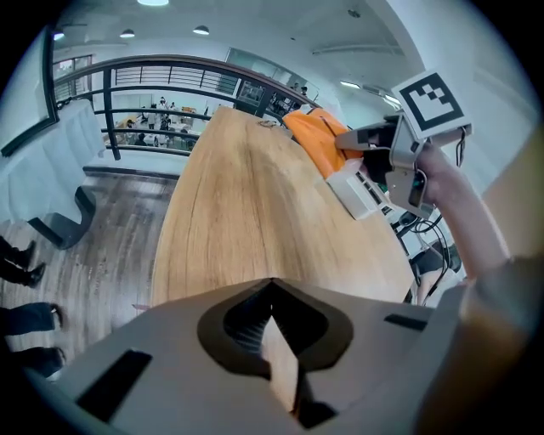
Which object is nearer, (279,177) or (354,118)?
(279,177)

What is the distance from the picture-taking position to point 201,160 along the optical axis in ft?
0.771

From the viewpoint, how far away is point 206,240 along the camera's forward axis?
15.7 cm

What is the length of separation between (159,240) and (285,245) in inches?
7.15

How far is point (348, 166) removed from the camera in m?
0.189

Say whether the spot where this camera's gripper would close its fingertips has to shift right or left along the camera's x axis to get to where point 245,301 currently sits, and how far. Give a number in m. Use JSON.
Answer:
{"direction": "left", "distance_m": 0.024}

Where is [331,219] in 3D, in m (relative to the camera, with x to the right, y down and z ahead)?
(0.160, 0.007, 0.323)

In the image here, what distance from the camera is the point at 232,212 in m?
0.200

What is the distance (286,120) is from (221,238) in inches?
9.56

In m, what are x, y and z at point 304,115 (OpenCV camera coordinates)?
(0.061, -0.190, 0.198)

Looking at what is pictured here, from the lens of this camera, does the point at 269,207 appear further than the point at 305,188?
No

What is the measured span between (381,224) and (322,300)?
692 millimetres

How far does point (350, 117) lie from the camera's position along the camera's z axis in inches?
154.47

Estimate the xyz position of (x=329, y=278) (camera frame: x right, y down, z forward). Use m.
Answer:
(0.105, 0.113, 0.210)

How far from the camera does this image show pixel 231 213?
0.198 meters

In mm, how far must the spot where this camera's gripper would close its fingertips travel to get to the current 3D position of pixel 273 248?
86

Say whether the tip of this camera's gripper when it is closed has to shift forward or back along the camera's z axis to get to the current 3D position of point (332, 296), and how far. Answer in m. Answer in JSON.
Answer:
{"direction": "back", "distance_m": 0.039}

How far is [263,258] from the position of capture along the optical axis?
17.9 cm

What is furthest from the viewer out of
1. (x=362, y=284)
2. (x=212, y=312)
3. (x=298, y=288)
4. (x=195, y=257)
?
(x=362, y=284)

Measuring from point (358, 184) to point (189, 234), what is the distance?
58.1 centimetres

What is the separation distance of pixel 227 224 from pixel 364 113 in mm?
6297

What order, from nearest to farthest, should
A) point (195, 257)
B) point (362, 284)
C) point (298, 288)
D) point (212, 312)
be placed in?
point (212, 312) → point (298, 288) → point (195, 257) → point (362, 284)

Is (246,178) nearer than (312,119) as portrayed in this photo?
No

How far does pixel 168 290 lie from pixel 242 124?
576 millimetres

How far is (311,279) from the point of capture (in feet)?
0.636

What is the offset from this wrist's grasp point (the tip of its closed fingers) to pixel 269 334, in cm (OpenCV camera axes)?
(-1.1, 8.9, 1.2)

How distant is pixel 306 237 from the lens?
243 mm
